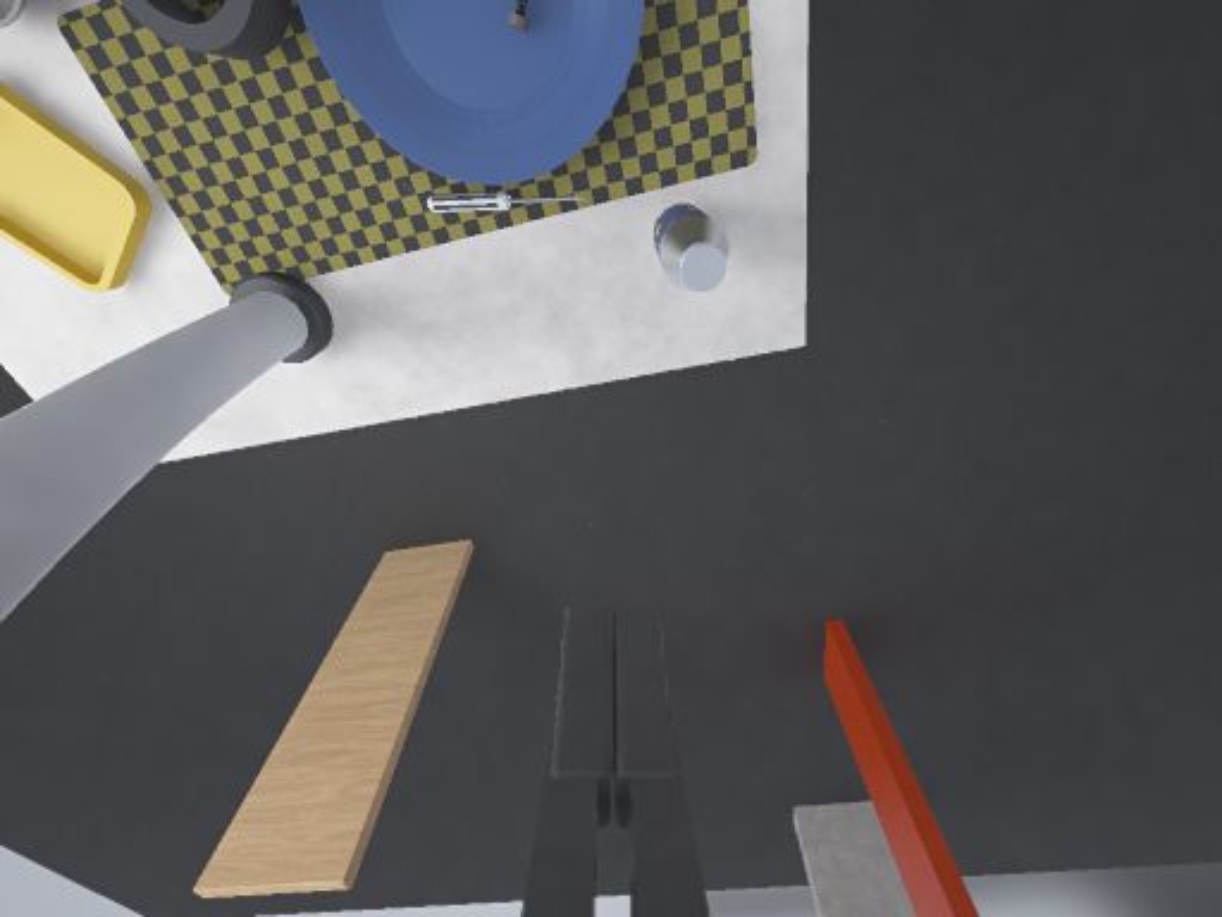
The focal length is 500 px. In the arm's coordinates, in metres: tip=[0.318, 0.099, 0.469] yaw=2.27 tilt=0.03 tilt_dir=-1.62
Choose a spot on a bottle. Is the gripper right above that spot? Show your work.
Bottle: at (686, 235)
Where the gripper would land: (617, 250)
Gap right in the picture ≈ 0.048 m
Gap up in the picture ≈ 0.034 m
Picture right, in the arm's axes = (cos(yaw), sin(yaw)) = (cos(2.27), sin(2.27)) = (-0.644, 0.765)
Picture up, in the arm's axes = (-sin(yaw), cos(yaw)) = (-0.765, -0.644)
Move = gap right × picture right + gap up × picture up = 0.048 × (-0.644, 0.765) + 0.034 × (-0.765, -0.644) = (-0.057, 0.015) m
Target = tip + move = (0.318, 0.099) + (-0.057, 0.015) = (0.261, 0.114) m
Length of the move = √((-0.057)² + 0.015²) = 0.059 m
Lined up (within 0.02 m)? 0.059 ≥ 0.02, so no
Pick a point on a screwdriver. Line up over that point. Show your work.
Screwdriver: at (483, 201)
Where the gripper would land: (617, 250)
Gap right in the picture ≈ -0.120 m
Gap up in the picture ≈ 0.041 m
Picture right, in the arm's axes = (cos(yaw), sin(yaw)) = (cos(2.27), sin(2.27)) = (-0.644, 0.765)
Picture up, in the arm's axes = (-sin(yaw), cos(yaw)) = (-0.765, -0.644)
Move = gap right × picture right + gap up × picture up = -0.120 × (-0.644, 0.765) + 0.041 × (-0.765, -0.644) = (0.046, -0.118) m
Target = tip + move = (0.318, 0.099) + (0.046, -0.118) = (0.364, -0.019) m
Length of the move = √(0.046² + (-0.118)²) = 0.127 m
Lined up already (within 0.02 m)? 0.127 ≥ 0.02, so no
